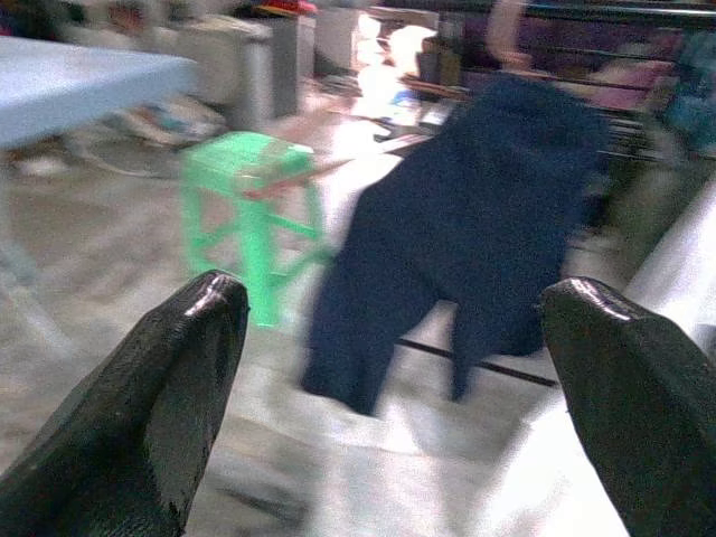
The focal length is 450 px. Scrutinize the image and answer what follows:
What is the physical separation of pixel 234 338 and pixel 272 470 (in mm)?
907

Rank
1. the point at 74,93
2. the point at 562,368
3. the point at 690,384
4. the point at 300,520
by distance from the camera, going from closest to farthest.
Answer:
the point at 690,384, the point at 562,368, the point at 74,93, the point at 300,520

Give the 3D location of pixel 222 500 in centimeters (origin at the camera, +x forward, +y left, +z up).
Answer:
(85.4, 25.5, -44.6)

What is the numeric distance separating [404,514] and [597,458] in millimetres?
873

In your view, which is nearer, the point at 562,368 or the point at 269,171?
the point at 562,368

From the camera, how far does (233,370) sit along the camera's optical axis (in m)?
0.10

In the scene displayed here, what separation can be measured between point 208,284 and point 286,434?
37.45 inches

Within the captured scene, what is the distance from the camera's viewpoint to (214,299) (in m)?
0.09

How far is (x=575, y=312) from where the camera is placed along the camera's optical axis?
0.09 metres

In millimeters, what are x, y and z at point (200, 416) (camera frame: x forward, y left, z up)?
(79, 27, -27)

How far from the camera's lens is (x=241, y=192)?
107.8 cm

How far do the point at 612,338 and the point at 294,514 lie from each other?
2.949 feet

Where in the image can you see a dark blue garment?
(470, 213)

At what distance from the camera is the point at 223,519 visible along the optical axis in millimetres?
830

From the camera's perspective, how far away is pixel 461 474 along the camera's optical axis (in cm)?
90.6

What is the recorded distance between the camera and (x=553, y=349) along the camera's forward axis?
101mm

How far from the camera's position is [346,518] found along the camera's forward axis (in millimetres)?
835

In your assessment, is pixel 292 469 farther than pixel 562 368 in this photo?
Yes
